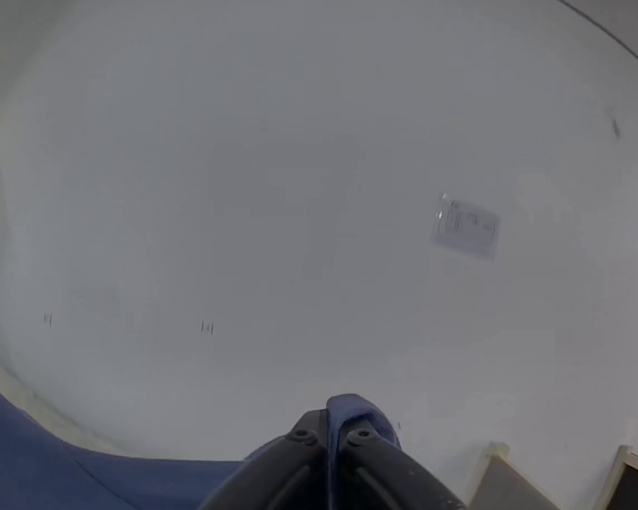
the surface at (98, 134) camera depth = 0.966 meters
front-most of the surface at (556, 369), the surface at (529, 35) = The surface at (556, 369)
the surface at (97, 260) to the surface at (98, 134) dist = 0.481 meters
